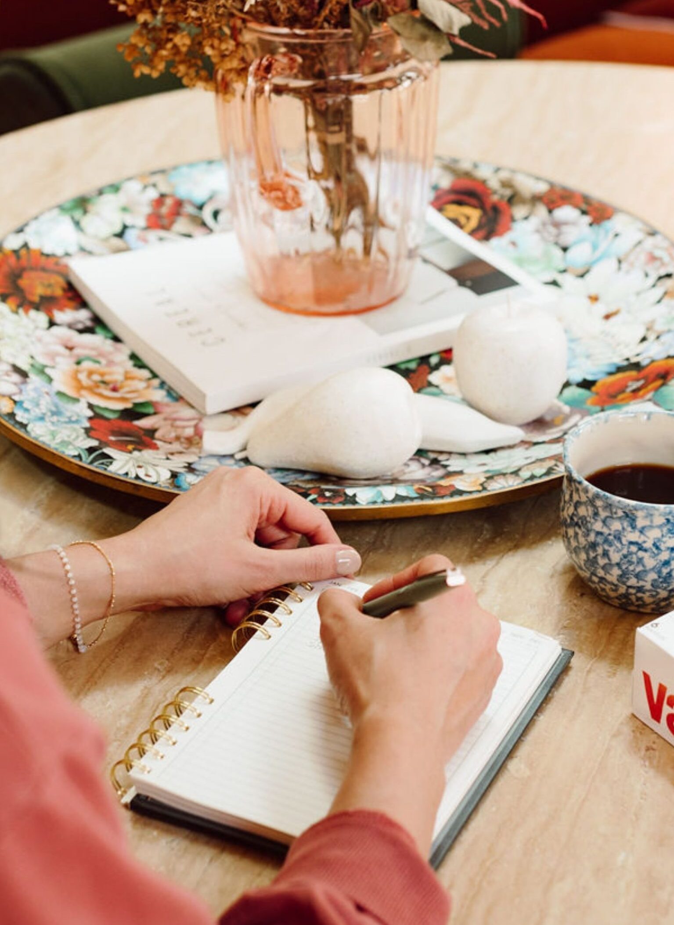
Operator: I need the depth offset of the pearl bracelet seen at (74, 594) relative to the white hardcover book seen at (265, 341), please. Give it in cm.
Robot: -17.8
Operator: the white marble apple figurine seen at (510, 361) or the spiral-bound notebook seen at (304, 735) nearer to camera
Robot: spiral-bound notebook
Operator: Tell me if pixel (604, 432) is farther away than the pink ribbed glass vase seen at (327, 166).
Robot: Nope.
